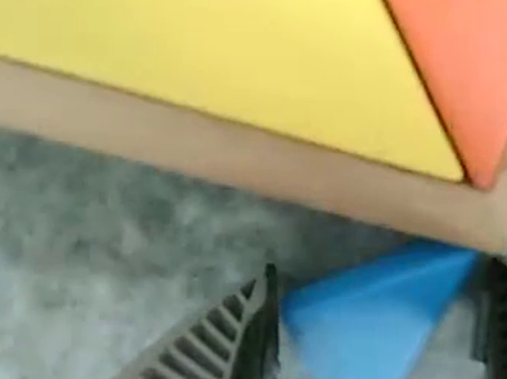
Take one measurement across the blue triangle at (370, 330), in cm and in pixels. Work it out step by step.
Physical size ≈ 2.3 cm
Edge pixels: (299, 288), (418, 358)
Size in pixels = √((418 − 299)² + (358 − 288)²) = 138 px
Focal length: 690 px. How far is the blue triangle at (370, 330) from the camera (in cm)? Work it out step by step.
Depth = focal length × physical size ÷ size in pixels = 690 × 2.3 ÷ 138 = 11.5 cm
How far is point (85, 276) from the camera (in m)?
0.115
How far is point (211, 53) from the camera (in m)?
0.090
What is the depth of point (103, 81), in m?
0.090
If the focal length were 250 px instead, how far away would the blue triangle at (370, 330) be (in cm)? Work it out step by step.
Depth = focal length × physical size ÷ size in pixels = 250 × 2.3 ÷ 138 = 4.2 cm
